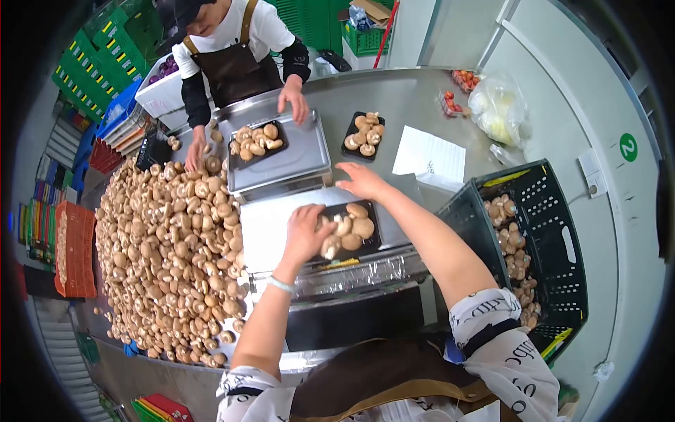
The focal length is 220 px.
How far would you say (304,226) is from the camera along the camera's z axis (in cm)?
42.8

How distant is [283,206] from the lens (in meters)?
0.512

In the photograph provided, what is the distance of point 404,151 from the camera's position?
2.336ft

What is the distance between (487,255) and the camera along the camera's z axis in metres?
0.404

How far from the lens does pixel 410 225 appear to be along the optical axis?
0.382 metres

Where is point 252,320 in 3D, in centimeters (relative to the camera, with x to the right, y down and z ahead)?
(-15.8, 19.3, 31.8)

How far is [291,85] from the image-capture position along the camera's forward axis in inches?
21.46

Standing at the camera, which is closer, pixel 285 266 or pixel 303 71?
pixel 285 266

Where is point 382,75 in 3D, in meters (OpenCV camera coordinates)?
(0.168, -0.572, 0.784)

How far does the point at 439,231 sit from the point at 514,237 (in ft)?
1.411

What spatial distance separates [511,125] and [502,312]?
2.037 ft

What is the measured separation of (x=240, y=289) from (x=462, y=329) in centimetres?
60.1

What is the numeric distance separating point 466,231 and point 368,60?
109.0 cm

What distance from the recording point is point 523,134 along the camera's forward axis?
0.549m

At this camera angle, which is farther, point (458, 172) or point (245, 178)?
point (458, 172)

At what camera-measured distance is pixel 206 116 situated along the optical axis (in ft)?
2.038

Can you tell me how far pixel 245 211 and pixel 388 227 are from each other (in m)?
0.358

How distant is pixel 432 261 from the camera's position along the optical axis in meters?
0.348

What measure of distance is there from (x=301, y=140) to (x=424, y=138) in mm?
439

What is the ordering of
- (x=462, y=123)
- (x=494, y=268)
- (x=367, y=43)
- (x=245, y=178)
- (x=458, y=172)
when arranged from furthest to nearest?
(x=367, y=43)
(x=462, y=123)
(x=458, y=172)
(x=245, y=178)
(x=494, y=268)

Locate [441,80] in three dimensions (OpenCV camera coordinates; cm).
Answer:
(43.9, -58.2, 77.6)

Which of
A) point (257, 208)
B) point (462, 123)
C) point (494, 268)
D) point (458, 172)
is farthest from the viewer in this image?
point (462, 123)

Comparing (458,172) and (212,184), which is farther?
(458,172)
